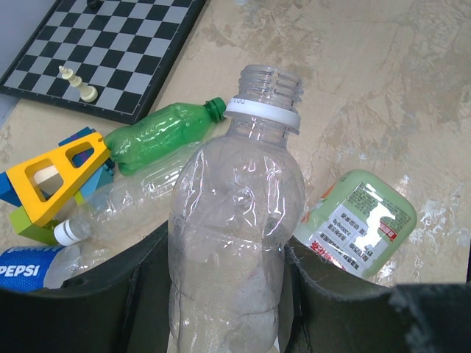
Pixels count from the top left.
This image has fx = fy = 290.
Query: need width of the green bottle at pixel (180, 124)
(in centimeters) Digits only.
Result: 5.3
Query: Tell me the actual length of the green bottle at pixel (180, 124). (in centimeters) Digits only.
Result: 15.9
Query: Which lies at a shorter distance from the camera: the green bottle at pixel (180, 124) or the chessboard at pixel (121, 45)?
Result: green bottle
